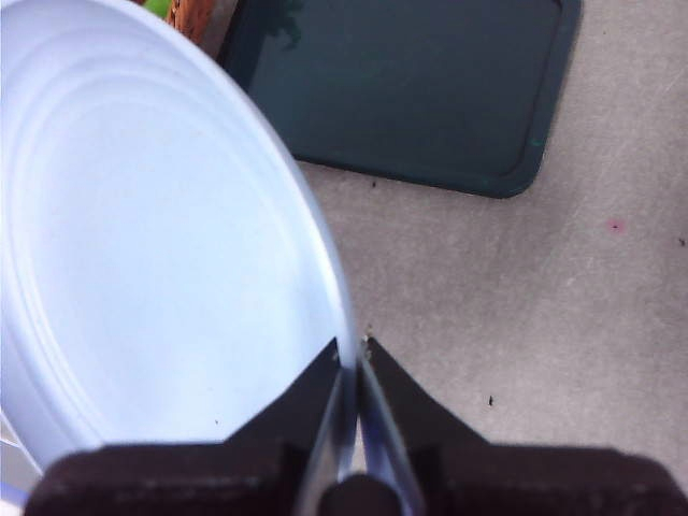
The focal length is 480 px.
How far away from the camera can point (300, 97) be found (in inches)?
15.04

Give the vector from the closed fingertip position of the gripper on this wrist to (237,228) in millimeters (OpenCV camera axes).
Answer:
(-36, -35, 19)

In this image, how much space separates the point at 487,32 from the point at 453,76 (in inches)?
1.60

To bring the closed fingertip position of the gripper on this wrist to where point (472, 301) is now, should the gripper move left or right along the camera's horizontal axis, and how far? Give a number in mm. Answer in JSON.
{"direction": "right", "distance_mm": 78}

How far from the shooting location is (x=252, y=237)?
15.1 centimetres

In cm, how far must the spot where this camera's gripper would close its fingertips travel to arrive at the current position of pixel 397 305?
19.7

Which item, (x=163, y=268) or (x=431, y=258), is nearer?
(x=163, y=268)

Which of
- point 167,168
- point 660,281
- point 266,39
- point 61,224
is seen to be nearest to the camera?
point 167,168

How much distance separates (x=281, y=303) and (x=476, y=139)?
0.236 meters

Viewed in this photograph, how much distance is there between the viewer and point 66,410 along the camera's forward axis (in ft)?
0.673

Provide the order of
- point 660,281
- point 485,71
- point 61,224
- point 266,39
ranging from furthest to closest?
point 266,39 > point 485,71 > point 660,281 > point 61,224

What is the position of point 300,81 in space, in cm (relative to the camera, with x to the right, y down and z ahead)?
(-4.1, -13.9, 38.5)

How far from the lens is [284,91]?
1.271 feet

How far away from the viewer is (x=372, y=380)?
0.342 feet

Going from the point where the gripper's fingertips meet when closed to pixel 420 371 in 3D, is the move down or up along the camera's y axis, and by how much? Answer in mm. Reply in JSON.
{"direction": "down", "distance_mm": 49}

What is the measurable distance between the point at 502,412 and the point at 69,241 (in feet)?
0.821

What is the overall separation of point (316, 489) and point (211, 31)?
427 mm

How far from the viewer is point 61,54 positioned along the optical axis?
0.155 meters

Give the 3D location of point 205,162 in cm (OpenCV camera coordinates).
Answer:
(-4.5, -2.9, 15.0)

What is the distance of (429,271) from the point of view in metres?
0.328

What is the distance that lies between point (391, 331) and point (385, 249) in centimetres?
5.7

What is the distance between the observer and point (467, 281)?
32.0 cm

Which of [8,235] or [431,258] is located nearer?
[8,235]

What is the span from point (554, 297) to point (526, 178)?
79 millimetres

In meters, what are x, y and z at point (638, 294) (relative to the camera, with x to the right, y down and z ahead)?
(0.172, 0.023, 0.293)

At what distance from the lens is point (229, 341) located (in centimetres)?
16.8
